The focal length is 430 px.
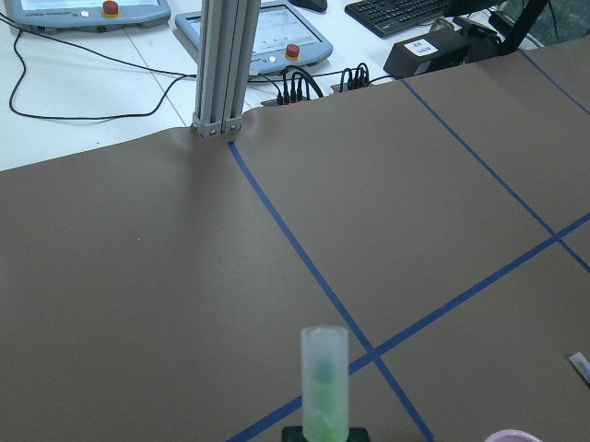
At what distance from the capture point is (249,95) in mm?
855

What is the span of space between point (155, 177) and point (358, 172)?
29.5 centimetres

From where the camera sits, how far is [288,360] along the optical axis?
1.506ft

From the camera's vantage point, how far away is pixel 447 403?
47.2 cm

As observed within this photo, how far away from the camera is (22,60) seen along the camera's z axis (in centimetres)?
77.7

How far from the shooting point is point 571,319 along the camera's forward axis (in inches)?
22.96

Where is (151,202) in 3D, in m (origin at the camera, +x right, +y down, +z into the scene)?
(-0.179, -0.026, 0.536)

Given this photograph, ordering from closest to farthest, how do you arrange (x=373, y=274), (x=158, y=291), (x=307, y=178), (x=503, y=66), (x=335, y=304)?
1. (x=158, y=291)
2. (x=335, y=304)
3. (x=373, y=274)
4. (x=307, y=178)
5. (x=503, y=66)

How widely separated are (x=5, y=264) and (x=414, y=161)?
578mm

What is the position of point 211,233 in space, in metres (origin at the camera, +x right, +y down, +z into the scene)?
(-0.103, 0.013, 0.529)

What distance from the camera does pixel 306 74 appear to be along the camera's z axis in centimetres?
79.5

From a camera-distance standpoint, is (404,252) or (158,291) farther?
(404,252)

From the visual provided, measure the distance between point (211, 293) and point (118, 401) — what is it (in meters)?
0.14

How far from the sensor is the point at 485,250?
0.62 m

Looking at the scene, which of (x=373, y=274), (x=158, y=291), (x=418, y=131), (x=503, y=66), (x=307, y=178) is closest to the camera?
(x=158, y=291)

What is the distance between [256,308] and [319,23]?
861mm

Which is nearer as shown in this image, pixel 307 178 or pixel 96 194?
pixel 96 194

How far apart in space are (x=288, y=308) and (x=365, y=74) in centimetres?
60.7

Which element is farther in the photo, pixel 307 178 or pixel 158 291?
pixel 307 178

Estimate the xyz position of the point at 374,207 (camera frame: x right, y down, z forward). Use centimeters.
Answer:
(11.5, -2.2, 62.0)

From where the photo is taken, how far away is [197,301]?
47.4cm

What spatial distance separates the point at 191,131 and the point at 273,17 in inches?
20.87

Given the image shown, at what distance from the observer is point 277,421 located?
0.42 metres
